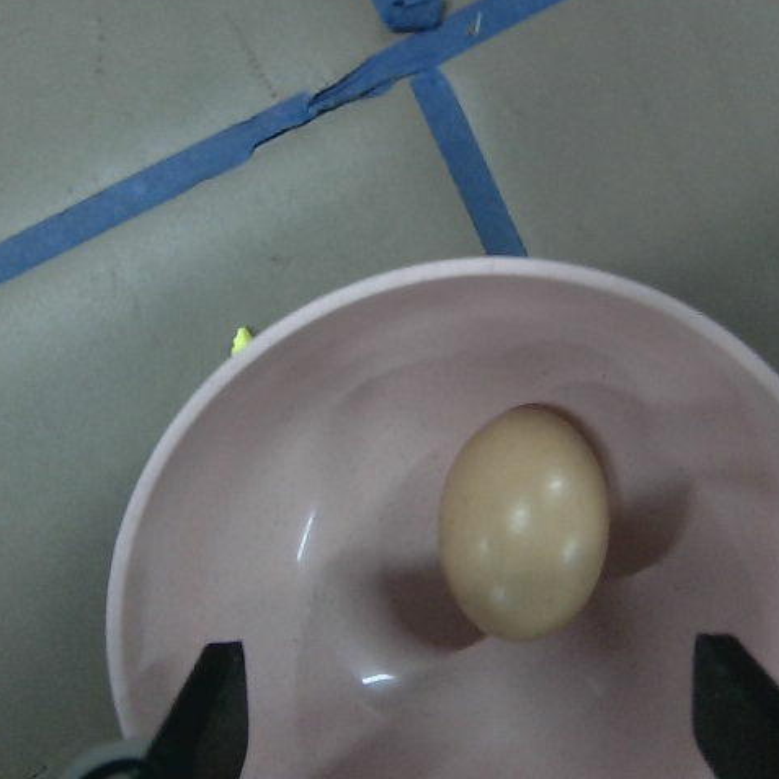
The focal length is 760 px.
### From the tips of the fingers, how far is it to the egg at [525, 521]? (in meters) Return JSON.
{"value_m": 0.034}

